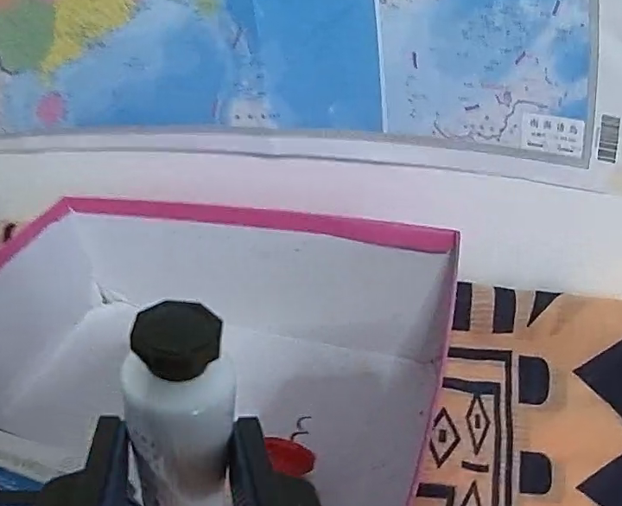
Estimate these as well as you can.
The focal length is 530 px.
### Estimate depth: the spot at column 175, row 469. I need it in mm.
I'd estimate 103 mm.

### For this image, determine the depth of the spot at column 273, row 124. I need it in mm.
Somewhere near 346 mm.

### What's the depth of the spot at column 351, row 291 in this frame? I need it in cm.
The depth is 33.9 cm.

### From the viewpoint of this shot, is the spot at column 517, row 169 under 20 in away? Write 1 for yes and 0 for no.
1

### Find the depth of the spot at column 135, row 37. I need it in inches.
I'd say 13.5 in.

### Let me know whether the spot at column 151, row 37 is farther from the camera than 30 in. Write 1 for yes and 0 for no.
0

